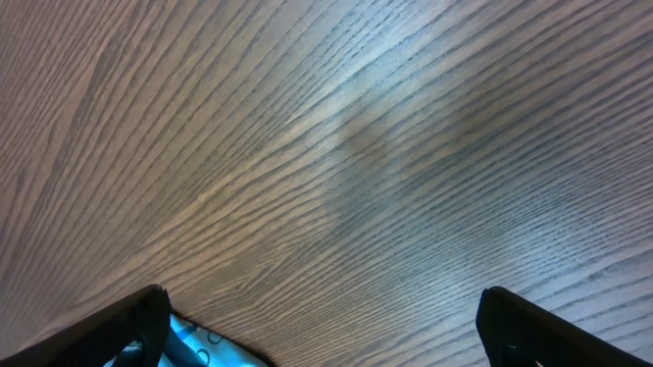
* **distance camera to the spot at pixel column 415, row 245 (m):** 0.21
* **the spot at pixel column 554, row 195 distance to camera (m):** 0.17
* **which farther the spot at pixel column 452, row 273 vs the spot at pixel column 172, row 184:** spot at pixel column 172, row 184
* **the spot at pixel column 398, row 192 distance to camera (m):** 0.20
